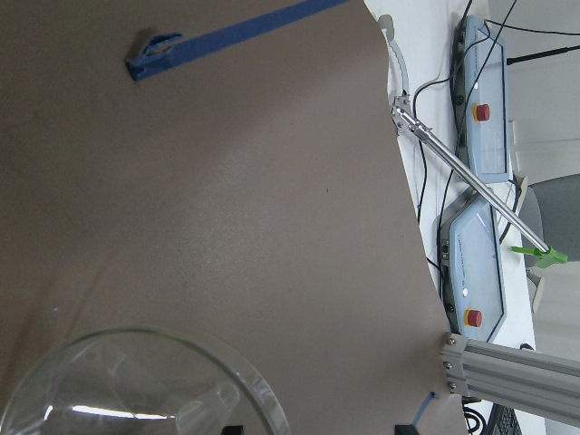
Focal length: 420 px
**Question:** From where this photo was taken, how far away is the spot at (264, 129)?
**Answer:** 10.3 inches

**Question:** Verify: the spot at (504, 366) has smaller depth from the camera than the spot at (219, 391). Answer yes or no.
**Answer:** No

**Question:** Find the distance between the spot at (381, 98) and the camera.
**Answer:** 14.1 inches

**Question:** Let me know the depth of the spot at (119, 68).
**Answer:** 7.6 inches

**Question:** Give the depth of the spot at (170, 48) relative to the camera.
**Answer:** 8.3 inches

**Question:** Estimate, in the real 3D scene, the distance from the spot at (381, 98) to the spot at (219, 391).
**Answer:** 10.5 inches

**Question:** Say how far the spot at (106, 178) is from the spot at (170, 48).
**Answer:** 2.9 inches

**Question:** How far into the scene is the spot at (106, 178), counting from the camera?
**Answer:** 7.5 inches

